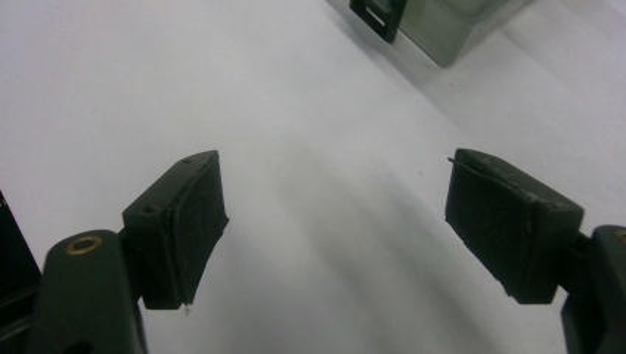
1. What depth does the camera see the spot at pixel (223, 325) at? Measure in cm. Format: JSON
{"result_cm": 12.3}
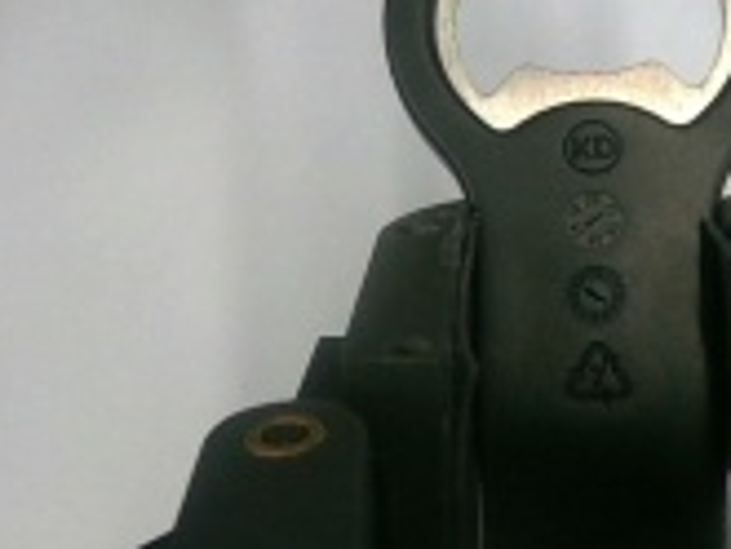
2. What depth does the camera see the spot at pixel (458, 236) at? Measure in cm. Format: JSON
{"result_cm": 9.2}
